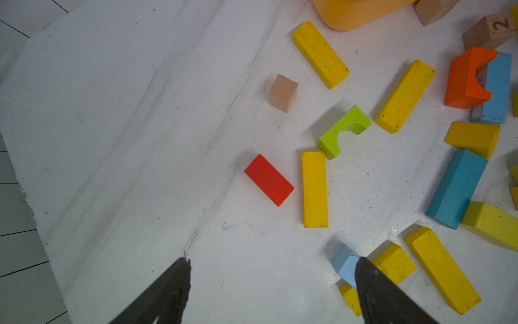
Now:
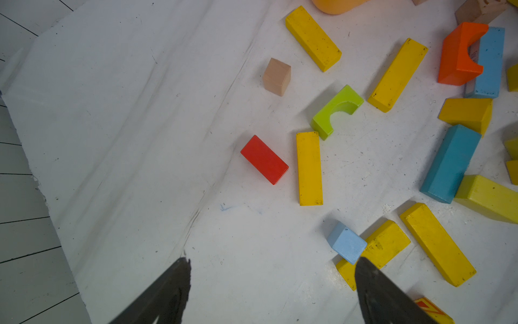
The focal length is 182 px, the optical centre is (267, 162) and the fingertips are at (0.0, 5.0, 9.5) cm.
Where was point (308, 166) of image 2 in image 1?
[313, 187]
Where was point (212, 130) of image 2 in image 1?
[214, 145]
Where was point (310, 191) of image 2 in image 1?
[315, 212]
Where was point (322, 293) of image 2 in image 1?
[325, 318]
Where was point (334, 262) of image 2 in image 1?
[338, 286]
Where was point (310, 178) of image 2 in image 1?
[315, 200]
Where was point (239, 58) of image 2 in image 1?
[244, 71]
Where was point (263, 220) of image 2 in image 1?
[265, 241]
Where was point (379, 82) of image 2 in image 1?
[387, 103]
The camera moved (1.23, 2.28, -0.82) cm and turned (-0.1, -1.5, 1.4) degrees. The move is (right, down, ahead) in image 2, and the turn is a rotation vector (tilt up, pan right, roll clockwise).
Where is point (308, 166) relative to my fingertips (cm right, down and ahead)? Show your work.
Match in image 1: (313, 187)
Lens distortion: small, but non-square pixels can throw off triangulation
Depth ≈ 23.8 cm
Right of the camera = (x − centre x) × depth ÷ focal length = (308 − 267) × 23.8 ÷ 182 = 5.4 cm
Down from the camera = (y − centre y) × depth ÷ focal length = (166 − 162) × 23.8 ÷ 182 = 0.5 cm
From the fingertips = (right, down, depth) − fingertips = (5.4, 0.5, 23.8) − (0.0, 5.0, 9.5) = (5.4, -4.5, 14.3) cm
Between the fingers? no
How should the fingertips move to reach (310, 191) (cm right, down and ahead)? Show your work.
Match in image 1: (315, 212)
Lens distortion: small
Without the rotation = (315, 212) rotated by (0.1, 1.5, -1.4) degrees = (321, 211)
Disparity in y = 211 − 191 = 20 px
Pixels from centre = 211 − 162 = 49 px
Depth = (focal length × move down − pixels from centre × move ahead) ÷ disparity = (182 × 2.28 − 49 × (-0.82)) ÷ 20 = (414.96 − (-40.18)) ÷ 20 = 455.14 ÷ 20 = 22.8 cm
Right of the camera ≈ 5.4 cm
Down from the camera ≈ 3.3 cm
From the fingertips = (right, down, depth) − fingertips = (5.4, 3.3, 22.8) − (0.0, 5.0, 9.5) = (5.4, -1.7, 13.3) cm
Between the fingers? no
